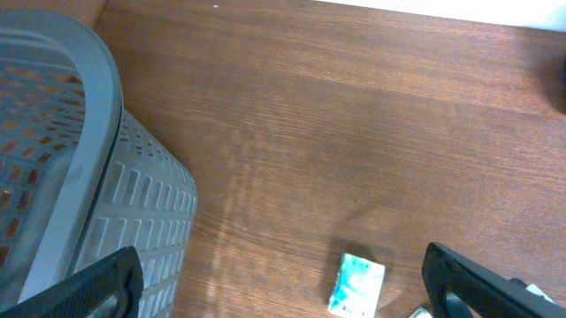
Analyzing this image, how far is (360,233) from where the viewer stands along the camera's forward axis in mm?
392

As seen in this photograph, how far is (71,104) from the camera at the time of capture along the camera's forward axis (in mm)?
292

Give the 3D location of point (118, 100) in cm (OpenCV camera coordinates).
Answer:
(-9.4, -3.4, 16.0)

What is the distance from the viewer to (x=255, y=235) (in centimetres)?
40.4

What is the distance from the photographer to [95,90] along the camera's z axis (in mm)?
159

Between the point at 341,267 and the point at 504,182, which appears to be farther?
the point at 504,182

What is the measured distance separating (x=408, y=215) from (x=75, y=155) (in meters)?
0.379

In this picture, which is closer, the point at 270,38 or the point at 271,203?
the point at 271,203

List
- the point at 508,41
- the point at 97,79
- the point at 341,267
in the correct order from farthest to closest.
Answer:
1. the point at 508,41
2. the point at 341,267
3. the point at 97,79

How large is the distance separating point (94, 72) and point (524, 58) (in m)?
0.561

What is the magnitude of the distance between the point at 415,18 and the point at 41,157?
0.602 meters

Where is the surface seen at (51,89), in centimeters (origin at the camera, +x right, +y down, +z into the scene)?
(-21.8, -6.6, 26.6)

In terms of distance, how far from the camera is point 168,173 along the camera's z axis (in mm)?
287

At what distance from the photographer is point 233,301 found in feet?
1.258

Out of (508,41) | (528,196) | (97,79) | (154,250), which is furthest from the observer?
(508,41)

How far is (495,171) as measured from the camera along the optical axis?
398 millimetres

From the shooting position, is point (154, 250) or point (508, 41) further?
point (508, 41)

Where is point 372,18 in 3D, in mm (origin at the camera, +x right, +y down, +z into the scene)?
(148, -238, 478)

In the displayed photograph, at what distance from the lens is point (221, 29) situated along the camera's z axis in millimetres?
499

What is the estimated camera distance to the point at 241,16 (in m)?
0.503

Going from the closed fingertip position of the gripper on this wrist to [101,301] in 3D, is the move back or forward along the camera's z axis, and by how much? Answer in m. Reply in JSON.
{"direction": "back", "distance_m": 0.020}

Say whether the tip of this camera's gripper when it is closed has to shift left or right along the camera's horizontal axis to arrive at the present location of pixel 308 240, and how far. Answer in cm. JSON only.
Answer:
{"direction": "right", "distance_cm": 3.4}

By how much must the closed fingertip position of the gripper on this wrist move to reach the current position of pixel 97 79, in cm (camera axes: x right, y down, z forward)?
(-10.4, -7.9, 6.5)

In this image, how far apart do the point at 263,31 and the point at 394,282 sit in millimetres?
438

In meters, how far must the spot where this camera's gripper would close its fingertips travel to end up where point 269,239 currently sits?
0.315

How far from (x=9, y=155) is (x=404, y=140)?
1.691ft

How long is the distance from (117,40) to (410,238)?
586mm
